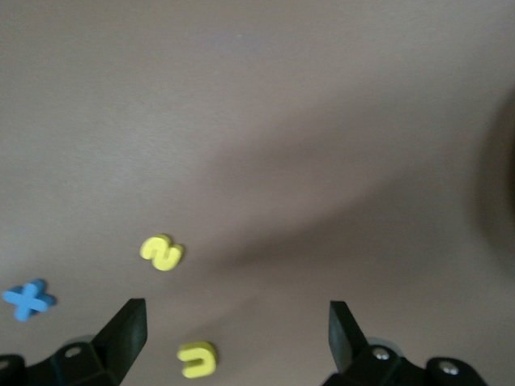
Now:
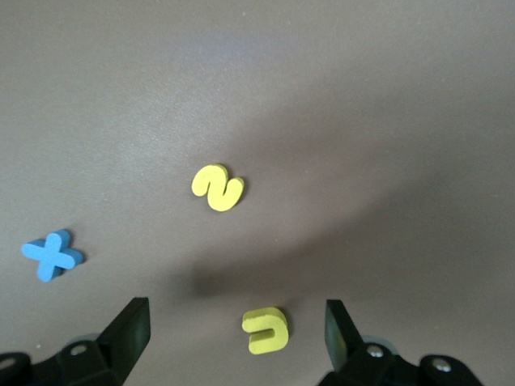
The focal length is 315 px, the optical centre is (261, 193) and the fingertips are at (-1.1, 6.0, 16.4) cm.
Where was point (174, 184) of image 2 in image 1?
[128, 248]
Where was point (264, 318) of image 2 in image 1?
[195, 350]
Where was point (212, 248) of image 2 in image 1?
[157, 297]
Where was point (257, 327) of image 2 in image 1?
[189, 357]
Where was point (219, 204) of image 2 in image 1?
[162, 265]
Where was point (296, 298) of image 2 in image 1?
[225, 332]
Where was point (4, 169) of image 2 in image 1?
out of view
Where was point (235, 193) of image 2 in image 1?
[174, 258]
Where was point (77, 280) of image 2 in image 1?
[49, 319]
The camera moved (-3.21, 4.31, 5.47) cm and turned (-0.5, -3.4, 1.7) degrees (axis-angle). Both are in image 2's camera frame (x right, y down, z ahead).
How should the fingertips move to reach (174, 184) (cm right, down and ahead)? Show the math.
Same point in image 1: (128, 248)
Lens distortion: small
Corrected for the turn = (128, 248) rotated by (0.5, 3.4, -1.7) degrees = (151, 248)
Disparity in y = 248 − 184 = 64 px
Pixels from centre = 248 − 193 = 55 px
Depth = (focal length × move down − pixels from centre × move ahead) / disparity = (315 × 4.31 − 55 × 5.47) / 64 = (1357.65 − 300.85) / 64 = 1056.8 / 64 = 16.5 cm
Right of the camera = (x − centre x) × depth / focal length = (174 − 261) × 16.5 / 315 = -4.6 cm
Down from the camera = (y − centre y) × depth / focal length = (184 − 193) × 16.5 / 315 = -0.5 cm
From the fingertips = (right, down, depth) − fingertips = (-4.6, -0.5, 16.5) − (-1.1, 6.0, 16.4) = (-3.5, -6.5, 0.1) cm
Would closing now pinch that exact spot? no
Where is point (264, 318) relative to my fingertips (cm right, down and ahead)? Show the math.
Same point in image 1: (195, 350)
Lens distortion: small
Corrected for the turn = (195, 350) rotated by (0.5, 3.4, -1.7) degrees = (219, 347)
Disparity in x = 219 − 264 = -45 px
Pixels from centre = 219 − 261 = -42 px
Depth = (focal length × move right − pixels from centre × move ahead) / disparity = (315 × (-3.21) − (-42) × 5.47) / (-45) = (-1011.15 − (-229.74)) / (-45) = -781.41 / (-45) = 17.4 cm
Right of the camera = (x − centre x) × depth / focal length = (264 − 261) × 17.4 / 315 = 0.2 cm
Down from the camera = (y − centre y) × depth / focal length = (318 − 193) × 17.4 / 315 = 6.9 cm
From the fingertips = (right, down, depth) − fingertips = (0.2, 6.9, 17.4) − (-1.1, 6.0, 16.4) = (1.3, 0.9, 1.0) cm
Would closing now pinch that exact spot? maybe
